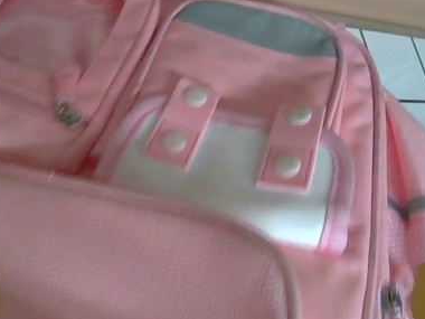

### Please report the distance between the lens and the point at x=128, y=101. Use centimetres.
26.8 centimeters.

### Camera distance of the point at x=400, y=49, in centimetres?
57.8 centimeters.

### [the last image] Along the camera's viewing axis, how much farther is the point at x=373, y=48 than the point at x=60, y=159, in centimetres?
30.9 centimeters.

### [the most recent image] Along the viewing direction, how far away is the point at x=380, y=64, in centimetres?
54.7 centimeters.

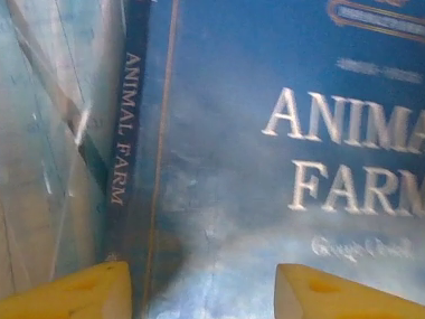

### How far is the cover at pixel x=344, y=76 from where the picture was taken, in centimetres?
12.5 centimeters.

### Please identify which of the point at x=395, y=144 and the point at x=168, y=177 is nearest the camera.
The point at x=168, y=177.

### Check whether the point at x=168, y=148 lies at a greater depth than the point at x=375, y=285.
No.

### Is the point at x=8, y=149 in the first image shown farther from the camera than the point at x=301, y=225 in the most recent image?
Yes.

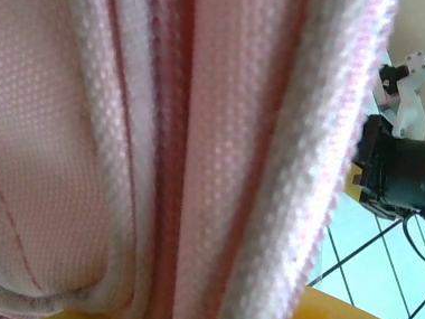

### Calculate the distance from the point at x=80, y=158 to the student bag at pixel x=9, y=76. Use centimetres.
1.5 centimeters.

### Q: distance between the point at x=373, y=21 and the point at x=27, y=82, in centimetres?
4.5 centimeters.

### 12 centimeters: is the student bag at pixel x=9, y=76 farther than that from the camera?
No.

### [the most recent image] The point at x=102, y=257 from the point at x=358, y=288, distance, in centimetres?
45.2 centimeters.

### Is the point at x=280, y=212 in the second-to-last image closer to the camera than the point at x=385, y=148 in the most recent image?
Yes.

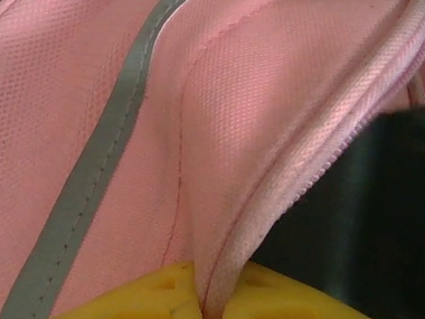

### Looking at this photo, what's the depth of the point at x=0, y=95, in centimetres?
16.4 centimeters.

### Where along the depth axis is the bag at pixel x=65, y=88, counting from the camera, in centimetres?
16.7 centimeters.

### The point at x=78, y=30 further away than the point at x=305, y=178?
Yes.

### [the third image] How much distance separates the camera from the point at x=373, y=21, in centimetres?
4.5 centimeters.

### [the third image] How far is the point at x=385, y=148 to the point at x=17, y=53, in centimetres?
35.4 centimeters.

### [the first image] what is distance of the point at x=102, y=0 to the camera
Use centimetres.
29.2 centimeters.

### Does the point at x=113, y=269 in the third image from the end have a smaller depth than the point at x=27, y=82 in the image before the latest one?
No.

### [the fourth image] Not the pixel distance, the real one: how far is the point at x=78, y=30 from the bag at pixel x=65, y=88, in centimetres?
2.6 centimeters.

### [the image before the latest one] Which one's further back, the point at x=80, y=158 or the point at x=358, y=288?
The point at x=358, y=288.

